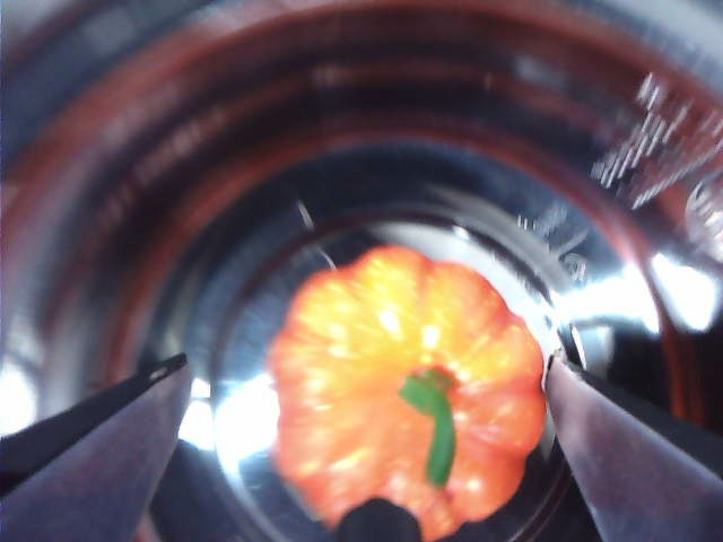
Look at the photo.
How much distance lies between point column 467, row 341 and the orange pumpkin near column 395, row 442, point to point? 0.027 metres
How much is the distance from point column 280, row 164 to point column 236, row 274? 0.042 metres
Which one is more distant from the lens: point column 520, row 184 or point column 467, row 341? Point column 520, row 184
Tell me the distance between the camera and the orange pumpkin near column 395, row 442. 0.110 metres
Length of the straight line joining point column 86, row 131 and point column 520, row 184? 0.129 metres
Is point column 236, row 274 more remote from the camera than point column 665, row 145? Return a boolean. True
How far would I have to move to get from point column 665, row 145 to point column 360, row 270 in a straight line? 0.090 metres
